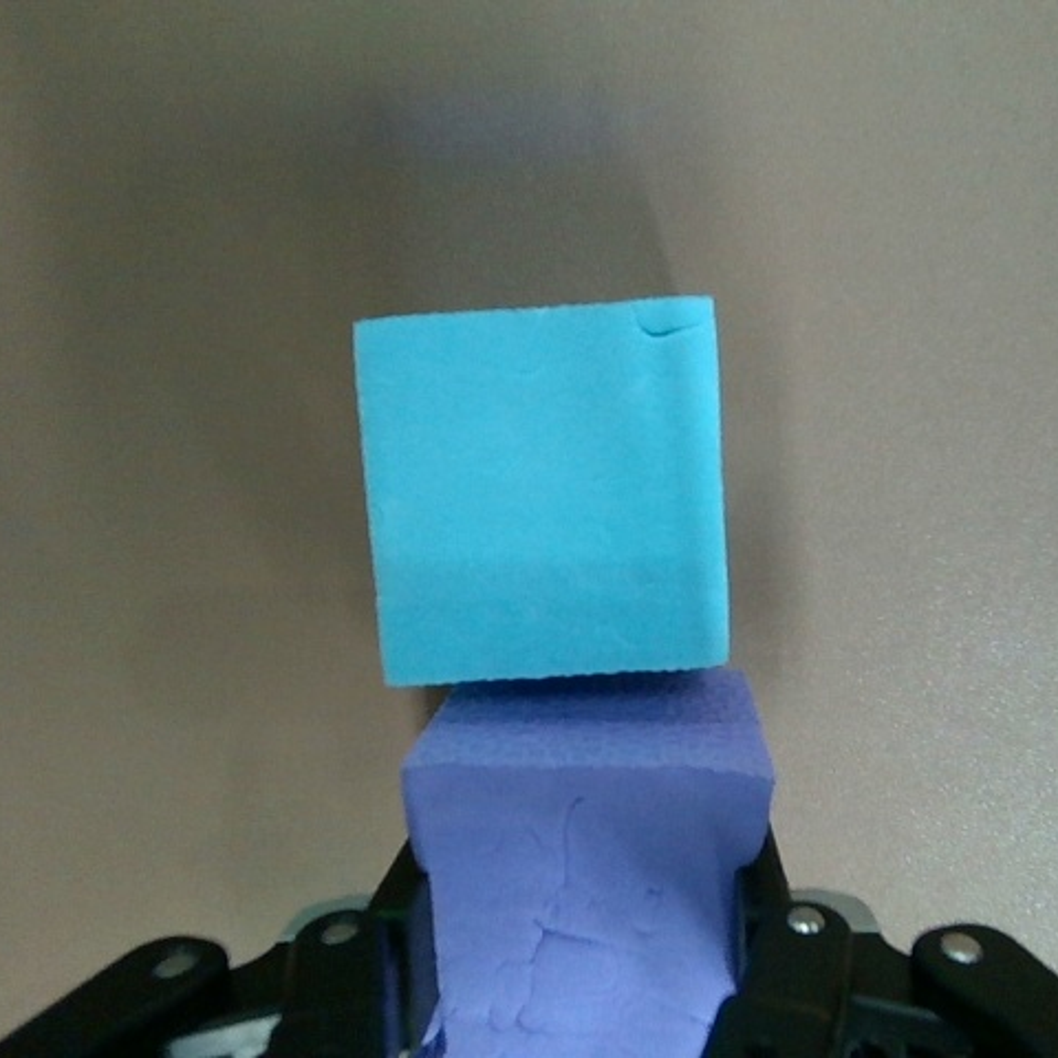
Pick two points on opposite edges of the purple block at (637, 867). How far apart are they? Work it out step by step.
Real span ≈ 5.1 cm
Edges: (427, 882), (755, 859)
Span in the image = √((755 - 427)² + (882 - 859)²) = 329 px
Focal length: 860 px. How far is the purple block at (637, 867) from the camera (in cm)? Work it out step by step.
Depth = focal length × real span / span in the image = 860 × 5.1 / 329 = 13.3 cm
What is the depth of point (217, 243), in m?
0.206
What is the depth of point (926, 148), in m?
0.184
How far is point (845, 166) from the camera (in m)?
0.187
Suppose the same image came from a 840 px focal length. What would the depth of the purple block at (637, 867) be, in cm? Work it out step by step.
Depth = focal length × real span / span in the image = 840 × 5.1 / 329 = 13.0 cm
